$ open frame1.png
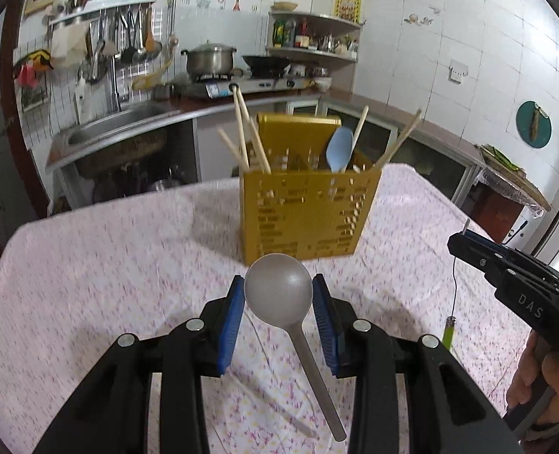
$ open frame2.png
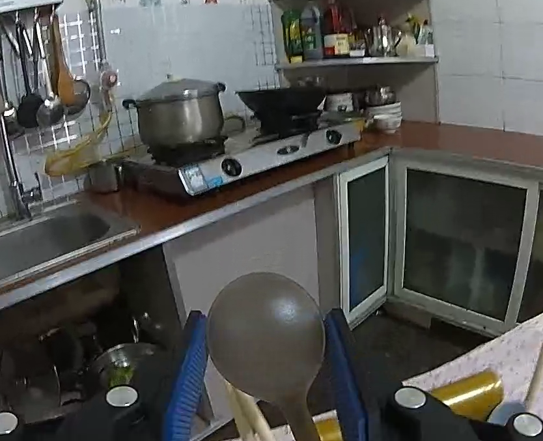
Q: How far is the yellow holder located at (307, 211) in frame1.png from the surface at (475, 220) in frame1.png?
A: approx. 63.0 inches
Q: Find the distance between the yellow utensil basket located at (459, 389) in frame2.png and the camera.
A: approx. 6.7 inches
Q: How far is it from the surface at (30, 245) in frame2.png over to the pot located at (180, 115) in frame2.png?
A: approx. 20.8 inches
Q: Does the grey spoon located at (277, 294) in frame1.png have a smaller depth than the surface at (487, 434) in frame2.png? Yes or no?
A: no
